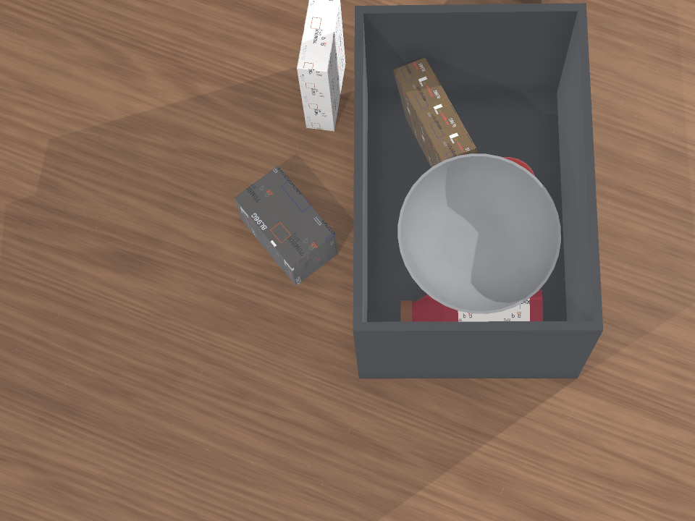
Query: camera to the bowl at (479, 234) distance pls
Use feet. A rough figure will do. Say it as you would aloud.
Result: five feet
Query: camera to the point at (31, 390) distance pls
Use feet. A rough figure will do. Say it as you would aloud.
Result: five feet
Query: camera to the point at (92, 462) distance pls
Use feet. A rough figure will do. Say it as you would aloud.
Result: five feet
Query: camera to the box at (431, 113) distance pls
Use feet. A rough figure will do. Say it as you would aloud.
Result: five feet
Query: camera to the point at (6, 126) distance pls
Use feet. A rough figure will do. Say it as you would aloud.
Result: six feet
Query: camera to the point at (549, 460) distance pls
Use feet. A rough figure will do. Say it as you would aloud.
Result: five feet
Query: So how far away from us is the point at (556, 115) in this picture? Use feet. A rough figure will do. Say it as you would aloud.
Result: six feet
